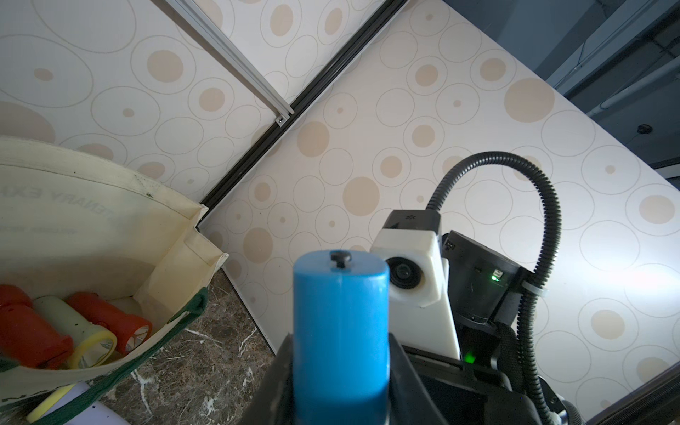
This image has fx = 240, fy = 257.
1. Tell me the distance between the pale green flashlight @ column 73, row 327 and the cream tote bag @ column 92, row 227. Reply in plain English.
They're about 121 millimetres apart.
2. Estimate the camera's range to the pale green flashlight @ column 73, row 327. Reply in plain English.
Around 300 millimetres.
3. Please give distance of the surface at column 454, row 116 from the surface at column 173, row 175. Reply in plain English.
It comes to 749 millimetres.
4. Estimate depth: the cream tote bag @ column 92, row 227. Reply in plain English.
I'd estimate 332 millimetres.
